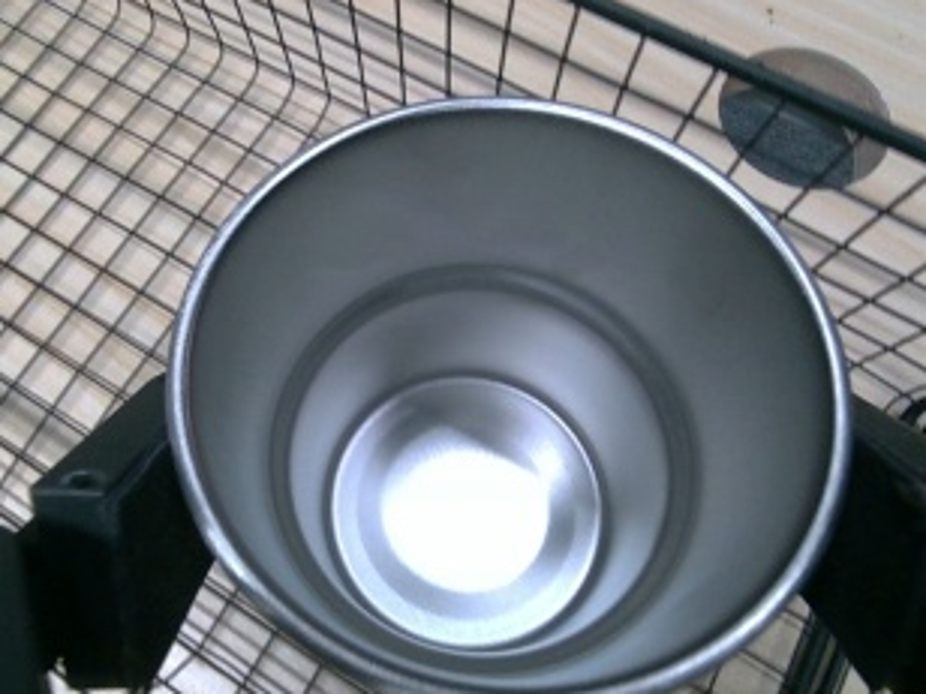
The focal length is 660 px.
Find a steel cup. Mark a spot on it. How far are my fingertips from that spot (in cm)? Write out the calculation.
Where the fingertips would meet: pixel (471, 383), depth ≈ 11.2 cm
Steel cup: pixel (506, 392), depth ≈ 11.1 cm
Ahead = object depth - fingertip depth = 11.1 - 11.2 = -0.1 cm
Right of the fingertips ≈ 0.6 cm
Down from the fingertips ≈ 0.1 cm
Total distance = √(ahead² + right² + down²) = √((-0.1)² + 0.6² + 0.1²) = 0.6 cm
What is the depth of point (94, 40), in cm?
20.2
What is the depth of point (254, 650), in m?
0.149
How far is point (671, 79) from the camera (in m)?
0.194
